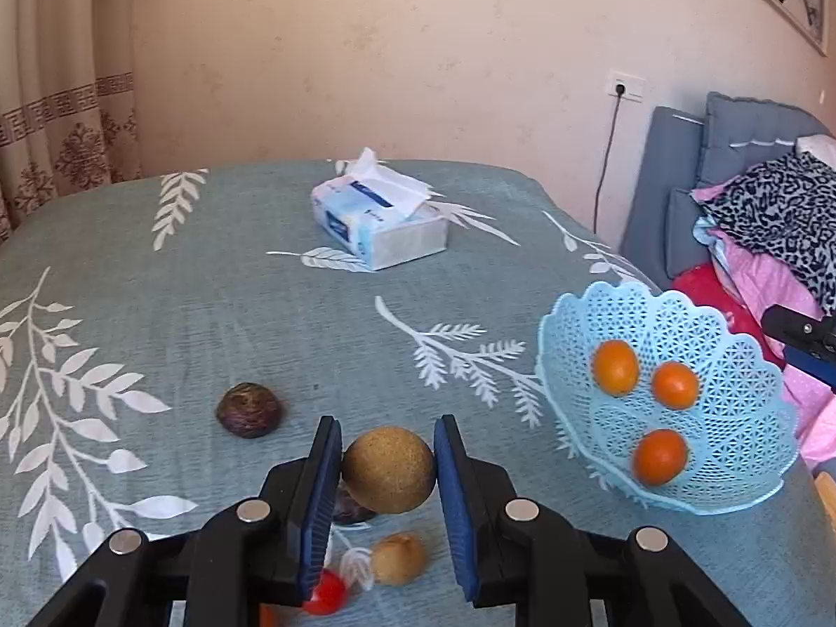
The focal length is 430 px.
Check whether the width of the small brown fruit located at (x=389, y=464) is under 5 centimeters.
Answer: yes
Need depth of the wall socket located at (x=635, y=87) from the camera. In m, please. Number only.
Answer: 1.185
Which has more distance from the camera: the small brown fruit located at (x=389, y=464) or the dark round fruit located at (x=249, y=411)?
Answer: dark round fruit
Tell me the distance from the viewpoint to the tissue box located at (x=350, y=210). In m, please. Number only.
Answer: 0.413
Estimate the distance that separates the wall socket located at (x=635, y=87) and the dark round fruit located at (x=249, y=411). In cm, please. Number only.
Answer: 160.3
